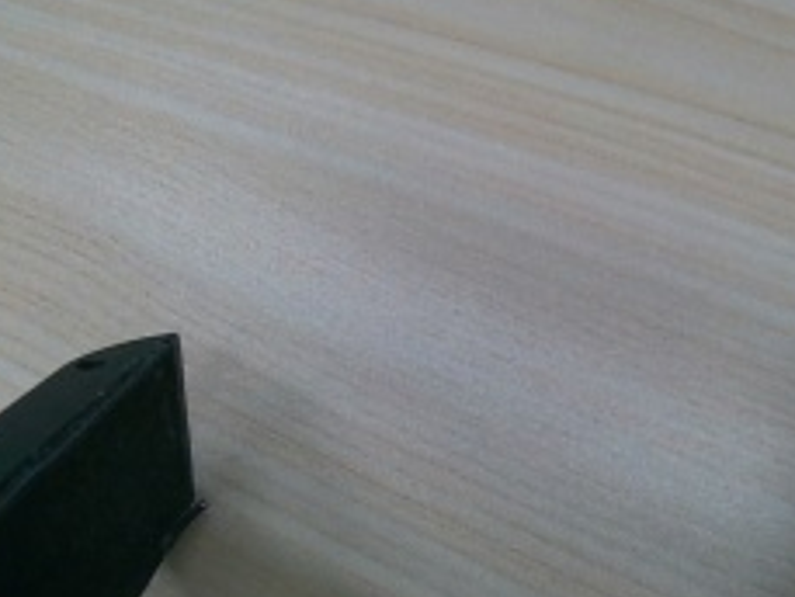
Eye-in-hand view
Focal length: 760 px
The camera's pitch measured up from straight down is 28 deg.
